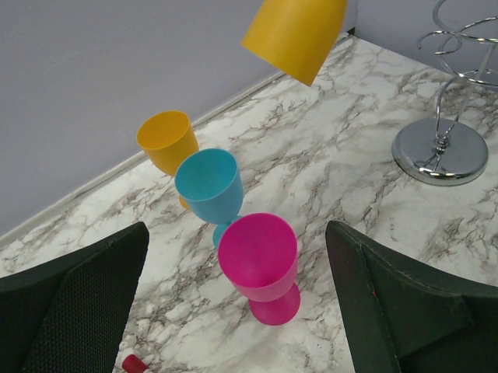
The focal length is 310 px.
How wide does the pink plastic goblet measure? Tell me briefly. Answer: Something like 7.5 cm.
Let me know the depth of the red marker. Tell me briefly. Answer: It's 40.5 cm away.
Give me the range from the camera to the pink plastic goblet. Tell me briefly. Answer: Estimated at 36.3 cm.
